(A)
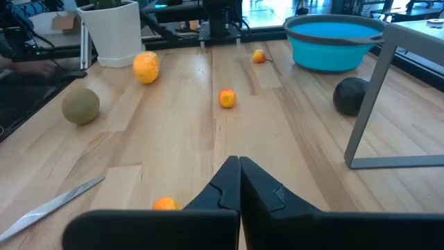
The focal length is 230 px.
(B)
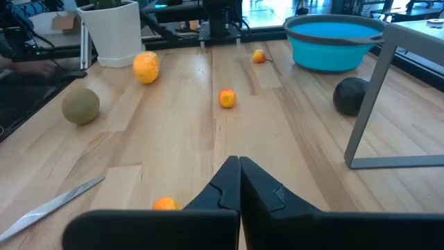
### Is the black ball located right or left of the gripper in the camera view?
right

